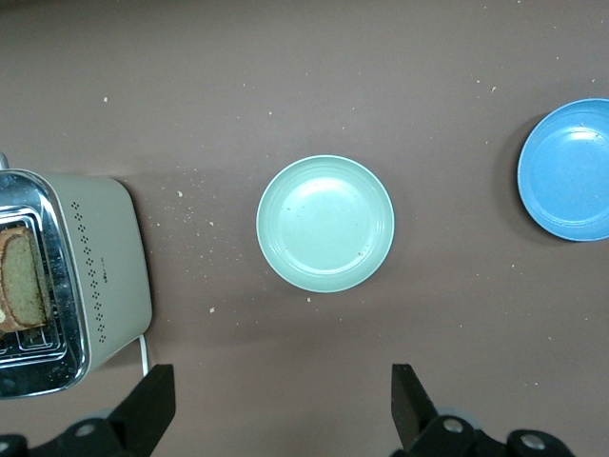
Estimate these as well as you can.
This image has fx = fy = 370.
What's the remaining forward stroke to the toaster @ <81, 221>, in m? Roughly 0.257 m.
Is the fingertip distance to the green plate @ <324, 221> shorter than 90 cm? Yes.
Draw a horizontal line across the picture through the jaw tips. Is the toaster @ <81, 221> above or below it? Above.
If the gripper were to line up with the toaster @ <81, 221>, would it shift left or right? Left.
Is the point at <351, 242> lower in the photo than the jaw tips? No.
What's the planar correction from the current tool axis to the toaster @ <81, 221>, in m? Left 0.247 m; up 0.053 m.
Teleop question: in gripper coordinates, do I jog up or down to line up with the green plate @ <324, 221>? Up.
